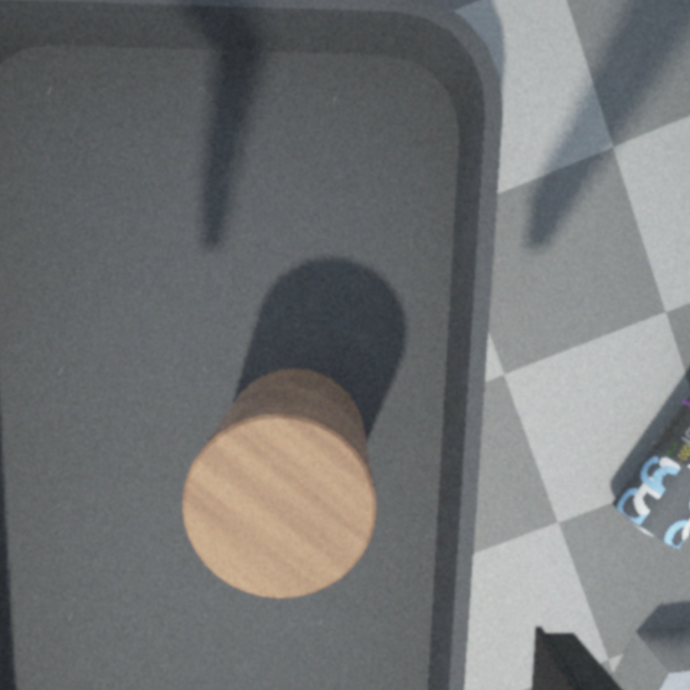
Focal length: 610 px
[INFO] which farther the cylinder seen at (283, 487) vs the tray seen at (157, 294): the tray
[INFO] depth reading for pixel (418, 169): 17.6 cm
[INFO] the battery seen at (689, 454) camera range: 17.3 cm
[INFO] pixel (45, 98) distance to camera: 17.1 cm
[INFO] the nut seen at (682, 673) distance from lens: 18.1 cm
[INFO] Distance (the cylinder seen at (283, 487), the nut seen at (682, 673)): 14.0 cm
[INFO] distance from the battery seen at (689, 454) to pixel (502, 612): 7.7 cm
